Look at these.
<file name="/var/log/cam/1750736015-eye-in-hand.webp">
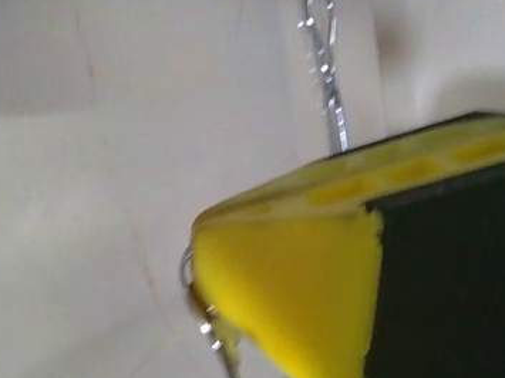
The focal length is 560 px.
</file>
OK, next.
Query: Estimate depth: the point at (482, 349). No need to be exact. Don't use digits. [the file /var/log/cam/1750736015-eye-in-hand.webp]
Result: eighty-seven millimetres
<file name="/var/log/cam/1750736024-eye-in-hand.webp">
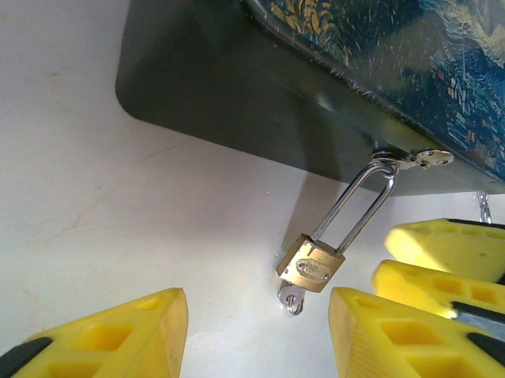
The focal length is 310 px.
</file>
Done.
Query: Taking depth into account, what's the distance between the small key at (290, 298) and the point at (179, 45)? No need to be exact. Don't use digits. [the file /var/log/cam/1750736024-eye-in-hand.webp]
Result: one hundred forty-seven millimetres
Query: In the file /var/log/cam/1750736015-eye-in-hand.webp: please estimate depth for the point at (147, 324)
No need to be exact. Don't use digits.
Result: one hundred ninety-seven millimetres
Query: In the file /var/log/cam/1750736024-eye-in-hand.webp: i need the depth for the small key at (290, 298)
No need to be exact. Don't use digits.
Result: one hundred eighty-one millimetres
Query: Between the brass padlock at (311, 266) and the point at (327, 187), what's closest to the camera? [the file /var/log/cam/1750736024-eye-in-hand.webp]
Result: the brass padlock at (311, 266)
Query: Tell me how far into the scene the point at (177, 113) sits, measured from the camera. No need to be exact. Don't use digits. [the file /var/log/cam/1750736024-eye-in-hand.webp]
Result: one hundred twenty-four millimetres
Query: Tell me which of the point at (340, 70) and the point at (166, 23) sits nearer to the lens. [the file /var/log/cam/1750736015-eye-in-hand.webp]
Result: the point at (166, 23)
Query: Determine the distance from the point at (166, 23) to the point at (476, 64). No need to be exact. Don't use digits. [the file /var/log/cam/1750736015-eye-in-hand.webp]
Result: four hundred seventy-two millimetres
